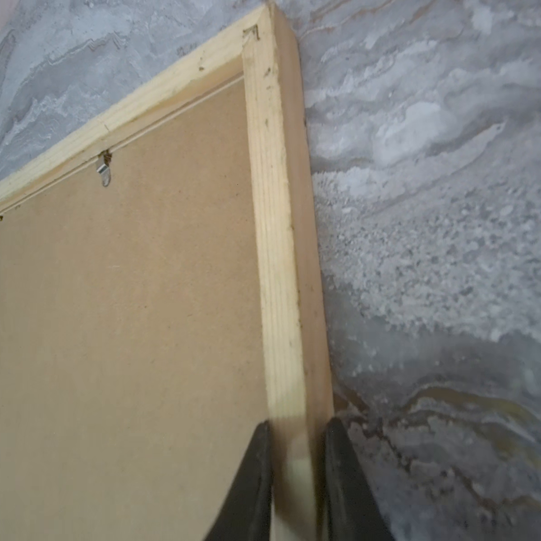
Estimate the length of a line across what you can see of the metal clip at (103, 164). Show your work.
Physical size ≈ 1.9 cm
Opposite edges: (103, 186), (104, 151)
Size in the image = sqrt((104 - 103)^2 + (186 - 151)^2) = 35 px
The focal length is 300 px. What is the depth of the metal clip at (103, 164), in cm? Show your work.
Depth = focal length * physical size / size in the image = 300 * 1.9 / 35 = 16.3 cm
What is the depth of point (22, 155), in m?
0.245
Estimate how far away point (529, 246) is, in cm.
8.3
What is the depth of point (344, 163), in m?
0.111
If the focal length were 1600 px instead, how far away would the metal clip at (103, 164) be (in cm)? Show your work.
Depth = focal length * physical size / size in the image = 1600 * 1.9 / 35 = 86.9 cm
